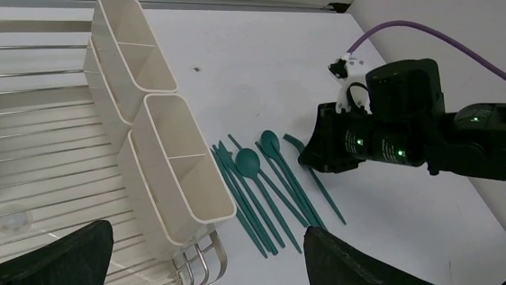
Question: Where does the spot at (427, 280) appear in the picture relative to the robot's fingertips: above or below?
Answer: Below.

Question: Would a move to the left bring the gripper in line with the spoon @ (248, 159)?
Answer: no

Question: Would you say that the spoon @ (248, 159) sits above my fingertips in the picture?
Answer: Yes.

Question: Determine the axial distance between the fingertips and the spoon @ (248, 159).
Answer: 30.0 cm forward.

